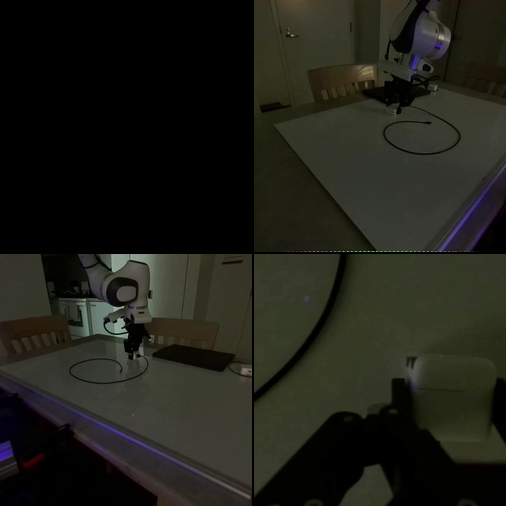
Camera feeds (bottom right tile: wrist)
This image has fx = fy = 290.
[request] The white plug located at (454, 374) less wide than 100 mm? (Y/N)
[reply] Y.
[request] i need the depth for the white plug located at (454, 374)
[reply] 142 mm.
